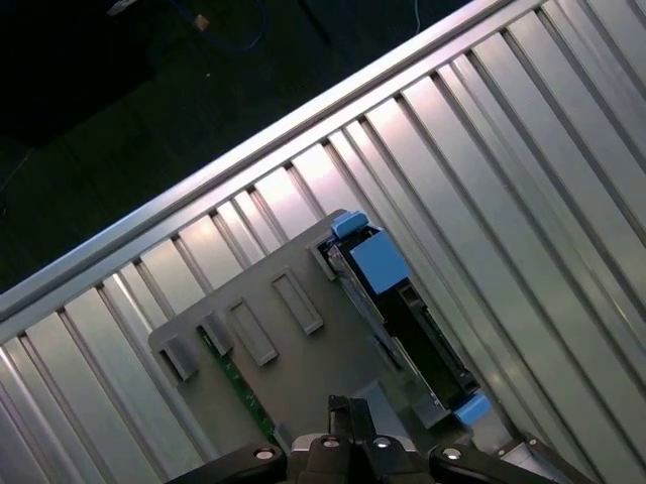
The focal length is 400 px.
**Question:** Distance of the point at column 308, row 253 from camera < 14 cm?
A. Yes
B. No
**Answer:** B

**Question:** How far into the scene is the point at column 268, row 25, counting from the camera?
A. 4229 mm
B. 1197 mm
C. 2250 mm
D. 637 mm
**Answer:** B

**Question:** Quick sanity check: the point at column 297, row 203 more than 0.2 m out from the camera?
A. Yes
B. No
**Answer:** A

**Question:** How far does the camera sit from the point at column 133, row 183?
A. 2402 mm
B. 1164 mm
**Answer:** B

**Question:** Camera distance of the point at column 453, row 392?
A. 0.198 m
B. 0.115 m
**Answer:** A

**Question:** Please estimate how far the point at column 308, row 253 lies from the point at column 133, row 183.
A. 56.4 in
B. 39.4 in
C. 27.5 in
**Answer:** B

